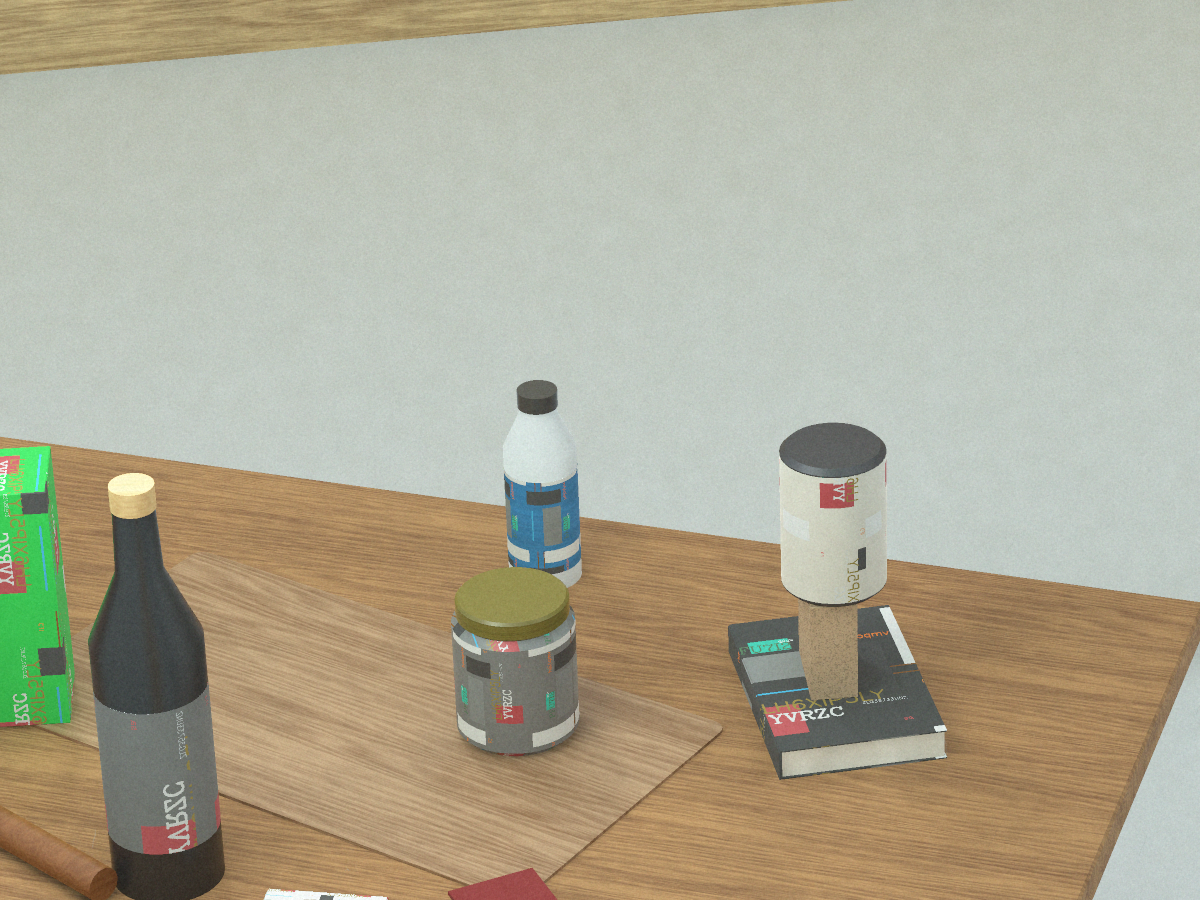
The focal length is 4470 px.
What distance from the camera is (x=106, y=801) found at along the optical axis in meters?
2.98

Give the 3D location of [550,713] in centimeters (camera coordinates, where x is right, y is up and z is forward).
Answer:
(-3.4, -18.4, 311.7)

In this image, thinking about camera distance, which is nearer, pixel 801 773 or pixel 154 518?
pixel 154 518

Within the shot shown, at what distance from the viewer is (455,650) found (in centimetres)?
311.6

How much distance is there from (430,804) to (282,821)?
102 millimetres

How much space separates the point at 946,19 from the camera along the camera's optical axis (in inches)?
233.56

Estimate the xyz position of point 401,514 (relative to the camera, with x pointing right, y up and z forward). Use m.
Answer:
(-0.153, -0.050, 3.442)

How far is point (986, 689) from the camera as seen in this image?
3192 mm

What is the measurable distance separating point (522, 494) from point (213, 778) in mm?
418

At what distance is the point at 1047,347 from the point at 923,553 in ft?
1.60

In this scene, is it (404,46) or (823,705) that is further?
(404,46)

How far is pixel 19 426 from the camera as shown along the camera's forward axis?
16.495 feet

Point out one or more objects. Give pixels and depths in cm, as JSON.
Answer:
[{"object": "can", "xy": [833, 514], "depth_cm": 306.6}, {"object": "box", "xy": [829, 650], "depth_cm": 312.5}]

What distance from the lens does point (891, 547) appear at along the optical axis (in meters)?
4.72

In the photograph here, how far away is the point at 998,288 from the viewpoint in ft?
17.20

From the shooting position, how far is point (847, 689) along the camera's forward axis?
3142 millimetres

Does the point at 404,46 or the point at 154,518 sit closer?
the point at 154,518

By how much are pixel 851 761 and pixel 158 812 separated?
490 mm
